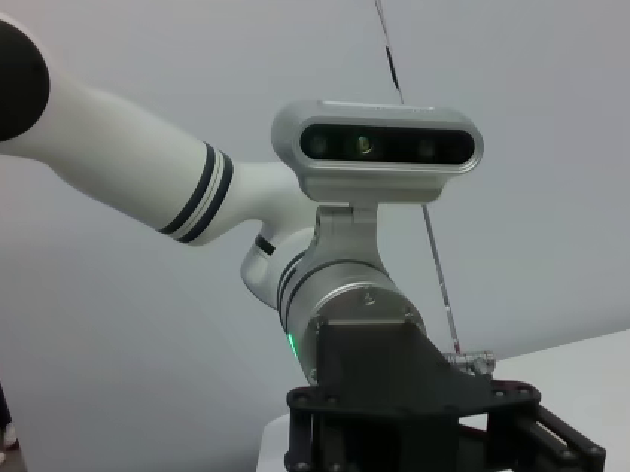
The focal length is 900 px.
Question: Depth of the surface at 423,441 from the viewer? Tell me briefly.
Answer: 30.7 centimetres from the camera.

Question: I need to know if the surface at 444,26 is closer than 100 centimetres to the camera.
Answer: yep

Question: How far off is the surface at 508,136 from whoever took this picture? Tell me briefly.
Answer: Roughly 80.2 centimetres.

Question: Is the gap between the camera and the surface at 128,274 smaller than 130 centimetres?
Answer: yep

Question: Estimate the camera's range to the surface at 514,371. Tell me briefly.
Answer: 75.8 centimetres from the camera.

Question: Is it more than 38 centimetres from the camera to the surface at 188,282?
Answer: yep

